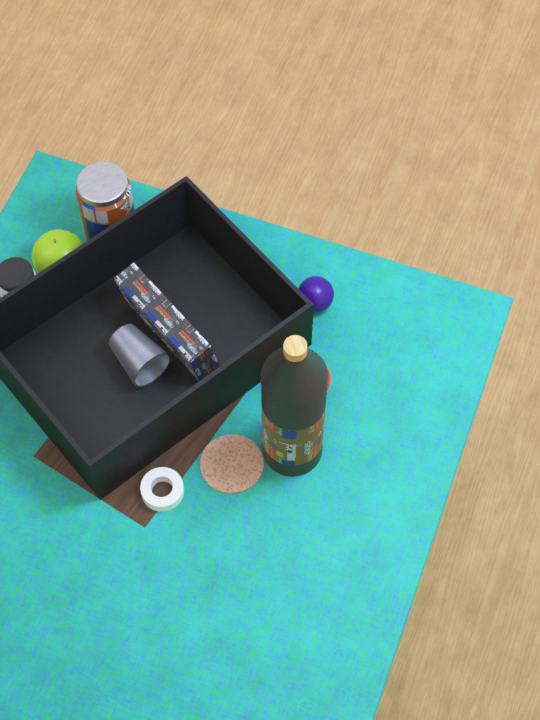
**distance from camera to the bottle at [293, 408]?**
1.62 meters

**What depth would a depth sensor at the camera report for the point at [225, 397]?**
1.85 meters

**What's the 3D distance the jar at [103, 196] to the bottle at [293, 408]?**
0.48 meters

**Estimate the distance from the camera to the jar at [103, 196].**
1.87 meters

**Where along the depth axis is the coaster at [231, 464], counting from the camera?**
1.83 meters

**Please report the distance between the lens and the point at [134, 293].**
1.86 meters

**Range to the point at [170, 410]?**
1.75 meters

**In this image, is the point at [162, 227] over 1.2 meters away from the camera? Reply YES or NO.**
YES

